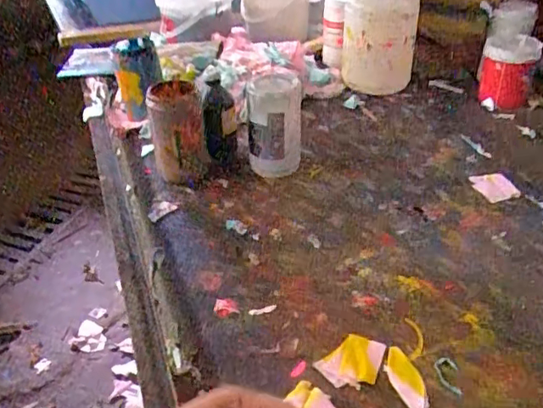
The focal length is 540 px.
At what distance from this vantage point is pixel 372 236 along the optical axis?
87.4 cm

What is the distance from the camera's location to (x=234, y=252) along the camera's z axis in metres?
0.840

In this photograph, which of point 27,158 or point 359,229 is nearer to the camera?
point 359,229

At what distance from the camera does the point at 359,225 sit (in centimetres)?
90.7

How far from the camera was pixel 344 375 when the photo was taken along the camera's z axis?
0.635 meters

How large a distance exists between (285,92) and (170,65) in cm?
42.0

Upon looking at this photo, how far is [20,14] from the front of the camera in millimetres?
2554

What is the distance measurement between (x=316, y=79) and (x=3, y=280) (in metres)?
1.467

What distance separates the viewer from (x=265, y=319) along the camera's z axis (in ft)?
2.386

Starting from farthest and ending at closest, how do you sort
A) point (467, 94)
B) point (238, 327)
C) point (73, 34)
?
point (73, 34)
point (467, 94)
point (238, 327)

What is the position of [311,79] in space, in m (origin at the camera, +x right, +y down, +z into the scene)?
(0.095, -0.292, 1.274)

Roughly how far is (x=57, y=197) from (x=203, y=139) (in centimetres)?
163.2

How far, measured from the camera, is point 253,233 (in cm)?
86.7

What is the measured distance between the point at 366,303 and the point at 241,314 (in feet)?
0.563

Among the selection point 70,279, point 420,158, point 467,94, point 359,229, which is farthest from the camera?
point 70,279

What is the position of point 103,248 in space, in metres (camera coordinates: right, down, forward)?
(-0.653, 0.174, 2.124)

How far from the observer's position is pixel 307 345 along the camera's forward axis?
0.679 metres

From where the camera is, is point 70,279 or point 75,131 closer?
point 70,279

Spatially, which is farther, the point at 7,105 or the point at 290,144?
the point at 7,105

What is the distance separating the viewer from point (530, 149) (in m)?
1.060

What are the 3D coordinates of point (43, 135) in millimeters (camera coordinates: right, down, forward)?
(-1019, -306, 2441)

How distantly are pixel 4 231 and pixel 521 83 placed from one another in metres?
2.008

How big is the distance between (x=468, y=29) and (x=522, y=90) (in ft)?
0.686
